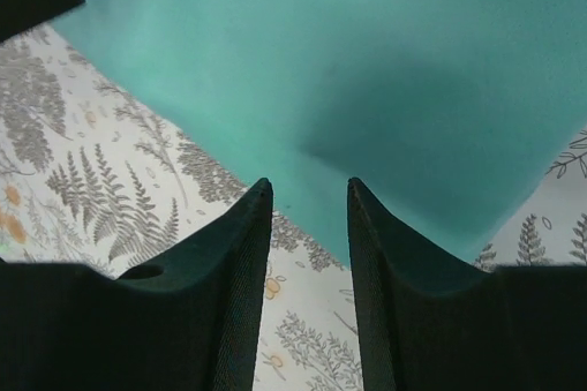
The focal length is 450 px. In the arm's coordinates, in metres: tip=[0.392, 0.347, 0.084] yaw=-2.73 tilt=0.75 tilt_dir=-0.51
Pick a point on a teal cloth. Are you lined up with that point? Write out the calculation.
Teal cloth: at (408, 20)
Going straight down, the gripper lands at: (363, 147)
Error right in the image ≈ 0.016 m
Error up in the image ≈ 0.051 m
Image right, in the arm's axes = (cos(yaw), sin(yaw)) = (cos(-2.73), sin(-2.73)) = (-0.916, -0.400)
Image up, in the arm's axes = (-sin(yaw), cos(yaw)) = (0.400, -0.916)
Move = error right · image right + error up · image up = 0.016 · (-0.916, -0.400) + 0.051 · (0.400, -0.916) = (0.006, -0.053) m
Goal = tip + move = (0.392, 0.347) + (0.006, -0.053) = (0.398, 0.294) m
Distance to move = √(0.006² + (-0.053)²) = 0.053 m
Lined up (within 0.02 m)? 0.053 ≥ 0.02, so no
